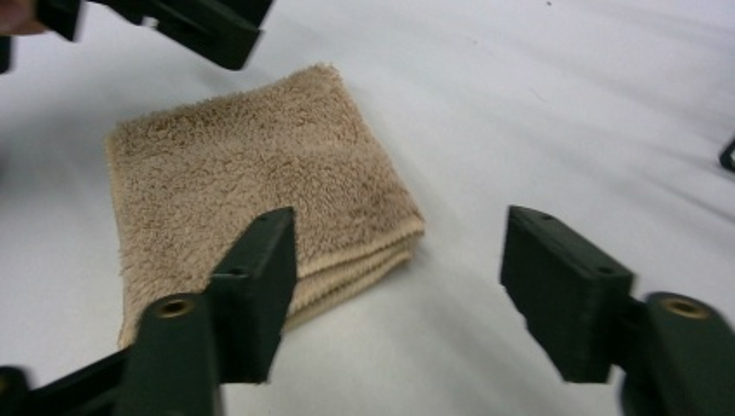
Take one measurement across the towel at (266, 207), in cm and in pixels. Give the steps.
Physical size ≈ 12.9 cm
Edge pixels: (119, 252), (395, 169)
Size in the image = √((395 − 119)² + (252 − 169)²) = 288 px
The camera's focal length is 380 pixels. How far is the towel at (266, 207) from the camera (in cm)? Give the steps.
Distance from the camera = focal length × physical size / size in the image = 380 × 12.9 / 288 = 17.0 cm
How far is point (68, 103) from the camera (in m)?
0.267
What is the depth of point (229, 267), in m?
0.070
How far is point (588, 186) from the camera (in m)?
0.170
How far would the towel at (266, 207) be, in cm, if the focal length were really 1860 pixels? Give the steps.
Distance from the camera = focal length × physical size / size in the image = 1860 × 12.9 / 288 = 83.3 cm
